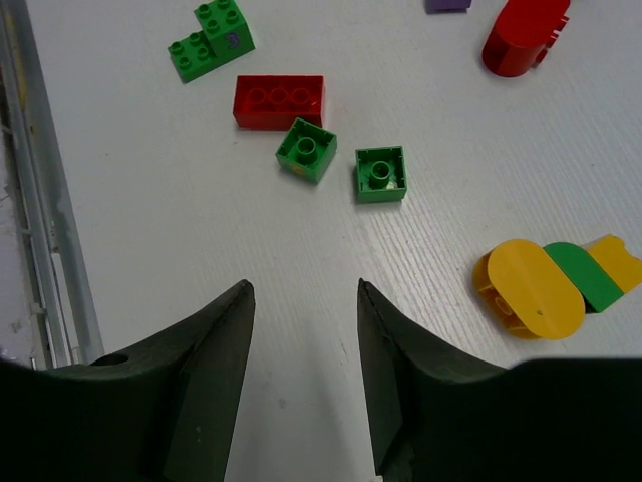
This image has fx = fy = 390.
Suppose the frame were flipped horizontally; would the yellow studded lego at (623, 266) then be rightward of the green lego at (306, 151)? no
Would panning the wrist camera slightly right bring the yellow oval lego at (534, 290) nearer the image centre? yes
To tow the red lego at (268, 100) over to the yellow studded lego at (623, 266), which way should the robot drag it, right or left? right
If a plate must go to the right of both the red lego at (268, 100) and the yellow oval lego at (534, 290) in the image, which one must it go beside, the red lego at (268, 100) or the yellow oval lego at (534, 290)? the yellow oval lego
